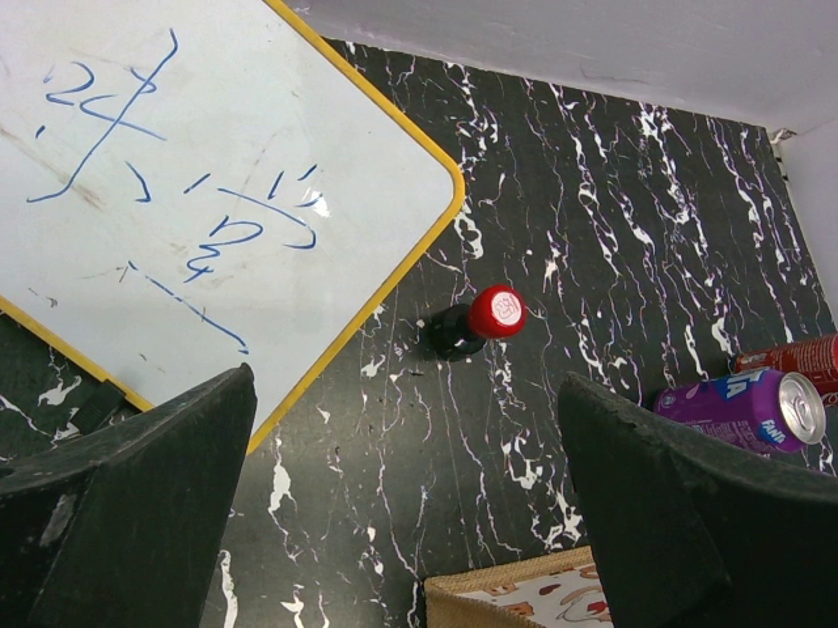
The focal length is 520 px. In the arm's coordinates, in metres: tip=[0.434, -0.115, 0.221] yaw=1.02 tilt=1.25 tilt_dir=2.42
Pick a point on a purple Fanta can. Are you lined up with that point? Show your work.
Purple Fanta can: pixel (766, 411)
Spot straight below the gripper: (264, 442)
Offset right in the picture ≈ 0.340 m
Offset up in the picture ≈ 0.028 m
Picture right, in the arm's axes = (cos(yaw), sin(yaw)) = (cos(1.02), sin(1.02)) = (0.523, 0.852)
Picture up, in the arm's axes = (-sin(yaw), cos(yaw)) = (-0.852, 0.523)
Move = offset right × picture right + offset up × picture up = 0.340 × (0.523, 0.852) + 0.028 × (-0.852, 0.523) = (0.154, 0.304) m
Target = tip + move = (0.434, -0.115) + (0.154, 0.304) = (0.588, 0.189) m
Length of the move = √(0.154² + 0.304²) = 0.341 m
Lined up (within 0.02 m)? 0.341 ≥ 0.02, so no
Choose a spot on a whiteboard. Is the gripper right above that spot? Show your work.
Whiteboard: pixel (216, 195)
Spot straight below the gripper: (264, 442)
Offset right in the picture ≈ -0.053 m
Offset up in the picture ≈ 0.114 m
Picture right, in the arm's axes = (cos(yaw), sin(yaw)) = (cos(1.02), sin(1.02)) = (0.523, 0.852)
Picture up, in the arm's axes = (-sin(yaw), cos(yaw)) = (-0.852, 0.523)
Move = offset right × picture right + offset up × picture up = -0.053 × (0.523, 0.852) + 0.114 × (-0.852, 0.523) = (-0.125, 0.014) m
Target = tip + move = (0.434, -0.115) + (-0.125, 0.014) = (0.309, -0.101) m
Length of the move = √((-0.125)² + 0.014²) = 0.126 m
Lined up (within 0.02 m)? 0.126 ≥ 0.02, so no
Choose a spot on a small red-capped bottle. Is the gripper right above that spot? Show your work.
Small red-capped bottle: pixel (458, 332)
Spot straight below the gripper: (264, 442)
Offset right in the picture ≈ 0.125 m
Offset up in the picture ≈ 0.081 m
Picture right, in the arm's axes = (cos(yaw), sin(yaw)) = (cos(1.02), sin(1.02)) = (0.523, 0.852)
Picture up, in the arm's axes = (-sin(yaw), cos(yaw)) = (-0.852, 0.523)
Move = offset right × picture right + offset up × picture up = 0.125 × (0.523, 0.852) + 0.081 × (-0.852, 0.523) = (-0.004, 0.149) m
Target = tip + move = (0.434, -0.115) + (-0.004, 0.149) = (0.430, 0.034) m
Length of the move = √((-0.004)² + 0.149²) = 0.149 m
Lined up (within 0.02 m)? 0.149 ≥ 0.02, so no
